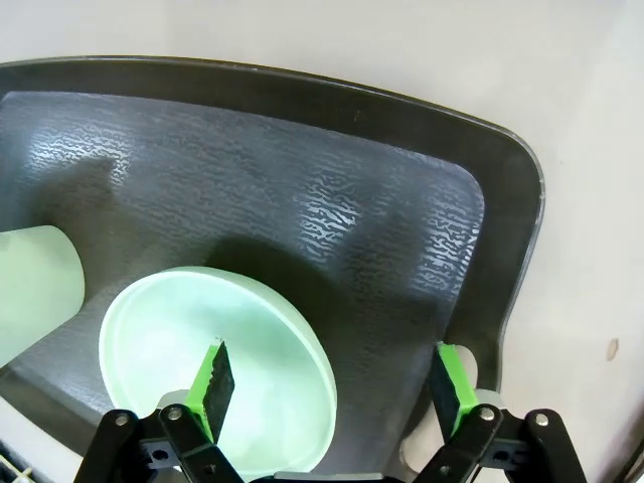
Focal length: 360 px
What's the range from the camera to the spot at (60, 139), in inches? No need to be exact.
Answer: 7 in
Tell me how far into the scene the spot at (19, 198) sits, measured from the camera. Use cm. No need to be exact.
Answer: 20 cm
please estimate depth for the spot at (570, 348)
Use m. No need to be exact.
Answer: 0.17 m
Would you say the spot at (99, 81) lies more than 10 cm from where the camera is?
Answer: yes
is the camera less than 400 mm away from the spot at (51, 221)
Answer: yes
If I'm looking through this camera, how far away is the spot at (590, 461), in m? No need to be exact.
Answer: 0.19 m
